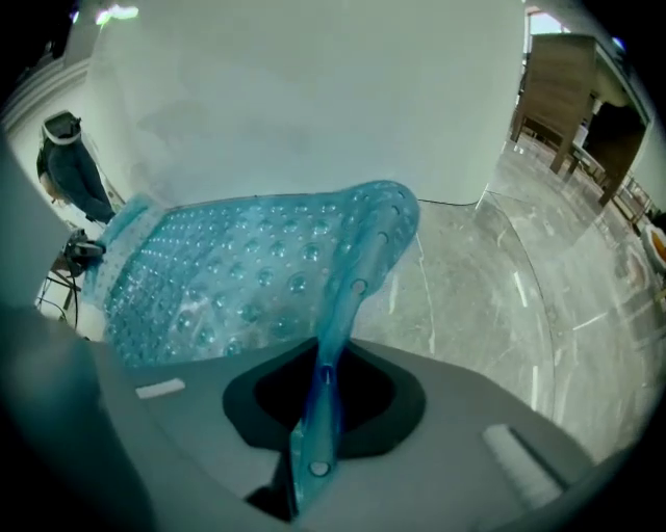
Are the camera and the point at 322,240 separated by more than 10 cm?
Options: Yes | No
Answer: Yes
